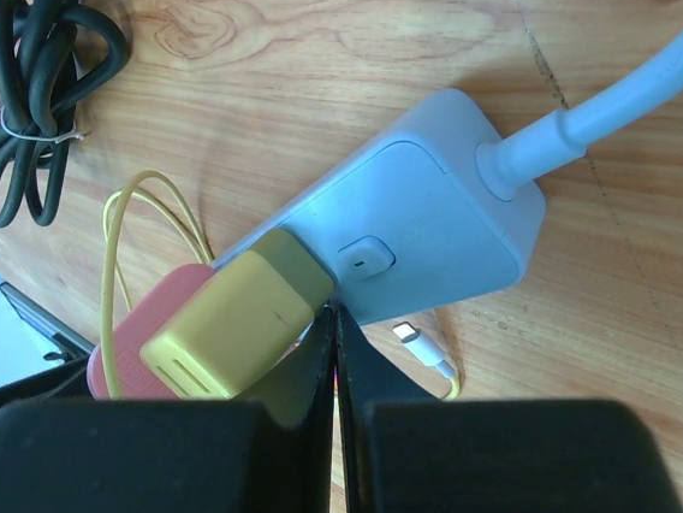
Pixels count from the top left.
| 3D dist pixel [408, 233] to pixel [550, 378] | 8.1 centimeters |
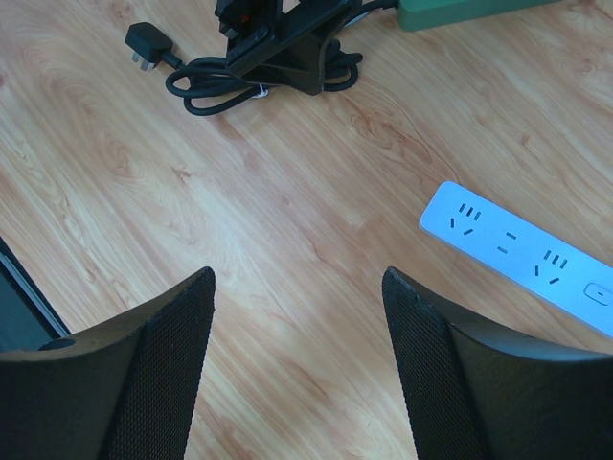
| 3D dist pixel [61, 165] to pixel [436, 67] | 39.5 centimeters |
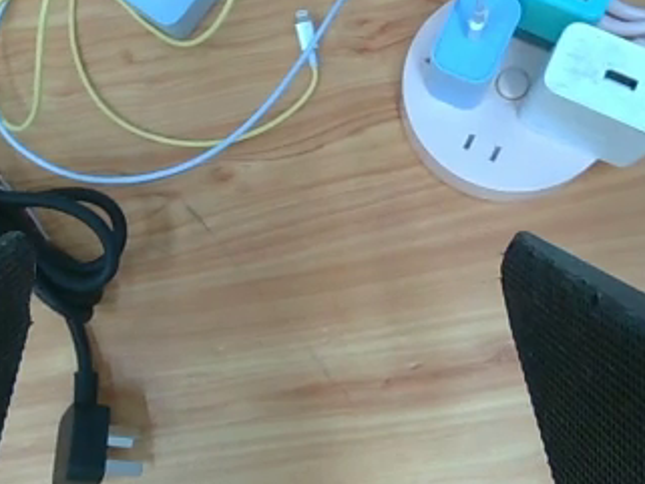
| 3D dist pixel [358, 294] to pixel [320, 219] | 4.0 centimeters |
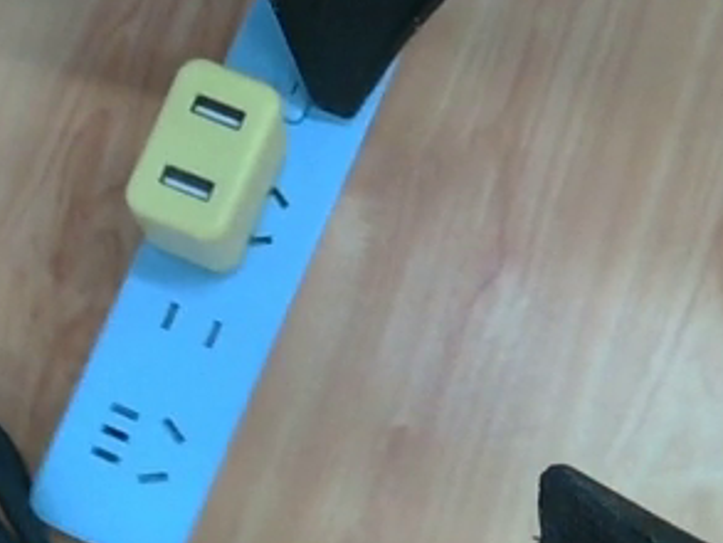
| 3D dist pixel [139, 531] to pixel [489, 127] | 15.9 centimeters |
